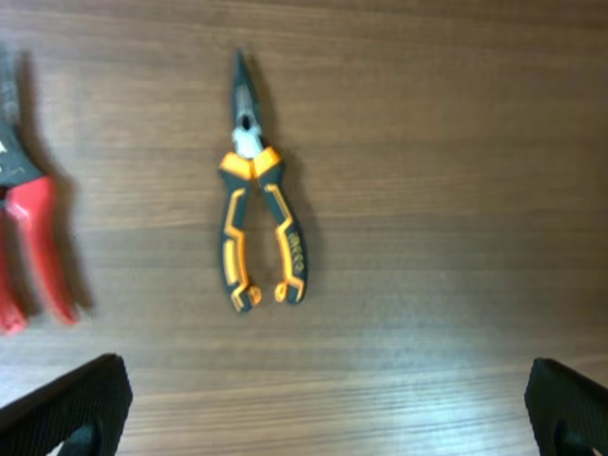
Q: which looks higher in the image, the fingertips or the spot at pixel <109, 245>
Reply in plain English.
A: In the image, the spot at pixel <109, 245> appears higher than the fingertips.
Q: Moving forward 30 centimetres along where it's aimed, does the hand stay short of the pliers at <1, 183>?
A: no
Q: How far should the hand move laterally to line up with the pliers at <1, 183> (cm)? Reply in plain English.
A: Compared with the fingertips, the pliers at <1, 183> sits off to the side by 19.7 centimetres to the left.
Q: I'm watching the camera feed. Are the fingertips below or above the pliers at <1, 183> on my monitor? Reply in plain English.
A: The fingertips appear below the pliers at <1, 183> in the image.
